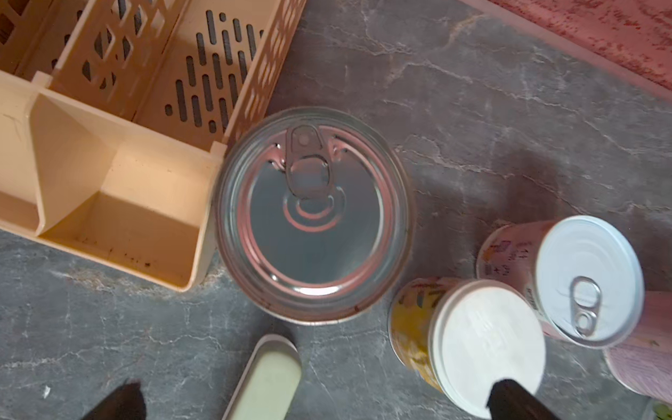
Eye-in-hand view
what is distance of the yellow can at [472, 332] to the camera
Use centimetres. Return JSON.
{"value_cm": 19.7}
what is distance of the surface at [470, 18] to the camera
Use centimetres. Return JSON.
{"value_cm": 31.5}
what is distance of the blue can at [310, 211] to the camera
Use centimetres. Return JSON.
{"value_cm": 15.3}
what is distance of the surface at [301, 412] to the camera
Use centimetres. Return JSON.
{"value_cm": 24.3}
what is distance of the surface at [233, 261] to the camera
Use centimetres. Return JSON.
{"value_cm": 14.3}
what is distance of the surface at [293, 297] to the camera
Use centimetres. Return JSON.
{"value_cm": 14.7}
